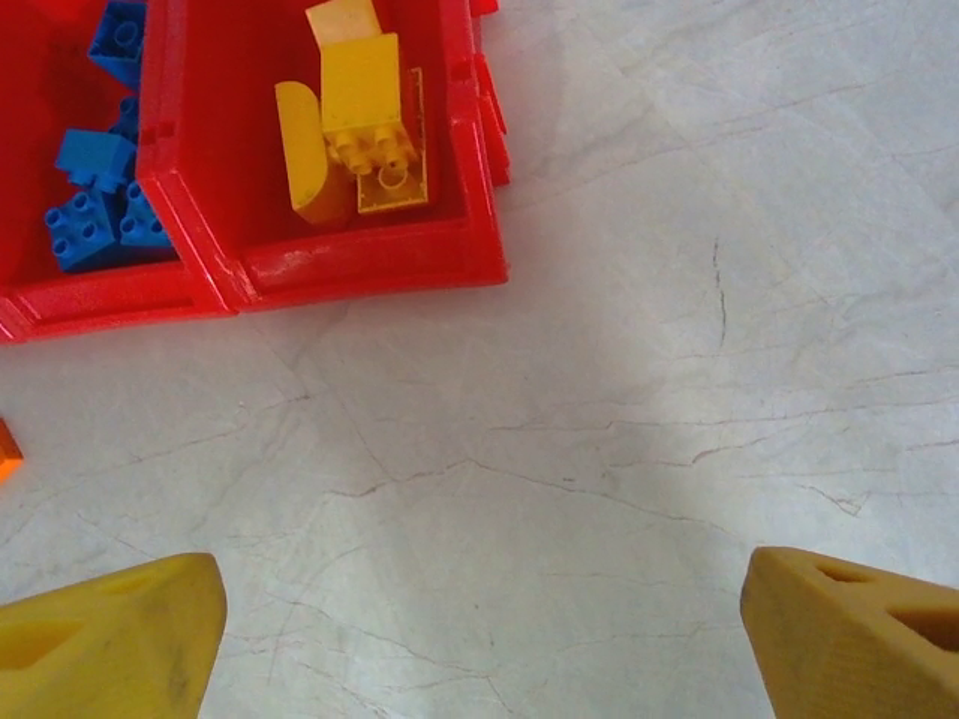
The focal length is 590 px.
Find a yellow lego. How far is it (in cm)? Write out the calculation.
Location: (321, 183)
Edge pixels: (306, 86), (326, 224)
Span in pixels = √((326 - 306)² + (224 - 86)²) = 139 px
Physical span ≈ 6.1 cm
Distance = focal length × physical span / span in pixels = 590 × 6.1 / 139 = 25.9 cm
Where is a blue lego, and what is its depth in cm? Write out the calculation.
Location: (98, 161)
Edge pixels: (90, 185), (103, 132)
Span in pixels = √((103 - 90)² + (185 - 132)²) = 55 px
Physical span ≈ 2.6 cm
Distance = focal length × physical span / span in pixels = 590 × 2.6 / 55 = 27.9 cm
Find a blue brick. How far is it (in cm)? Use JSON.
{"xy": [84, 225], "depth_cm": 26.6}
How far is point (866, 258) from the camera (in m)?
0.225
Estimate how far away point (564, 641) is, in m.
0.230
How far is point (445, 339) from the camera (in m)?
0.262
